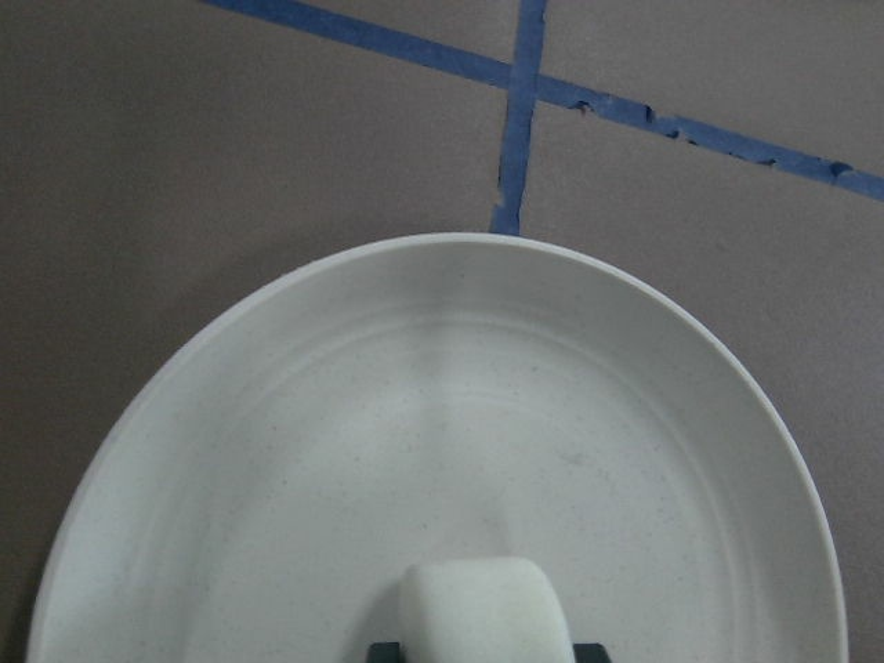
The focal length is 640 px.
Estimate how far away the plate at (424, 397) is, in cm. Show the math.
Actual size ≈ 18.3 cm
Edges: (101, 448), (796, 448)
Size in the image = 796 - 101 = 695 px
Distance = focal length · actual size / size in the image = 640 · 18.3 / 695 = 16.9 cm
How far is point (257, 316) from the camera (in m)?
0.16
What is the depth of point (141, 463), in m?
0.15
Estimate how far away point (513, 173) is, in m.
0.21
